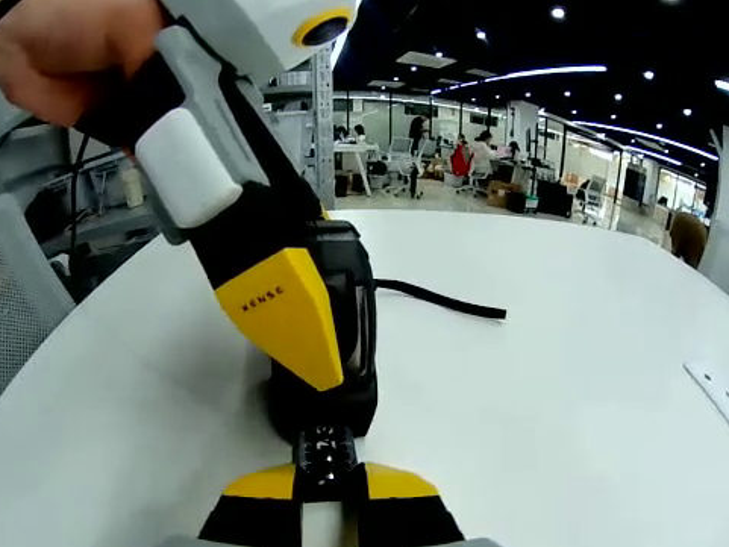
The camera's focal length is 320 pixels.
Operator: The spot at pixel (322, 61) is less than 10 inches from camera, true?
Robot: no
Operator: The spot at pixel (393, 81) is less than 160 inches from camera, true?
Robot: no
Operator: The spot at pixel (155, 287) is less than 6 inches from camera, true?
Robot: no
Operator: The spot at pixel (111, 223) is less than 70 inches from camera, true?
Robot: yes
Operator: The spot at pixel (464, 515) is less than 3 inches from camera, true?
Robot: no
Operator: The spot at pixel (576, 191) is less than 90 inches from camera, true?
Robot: no
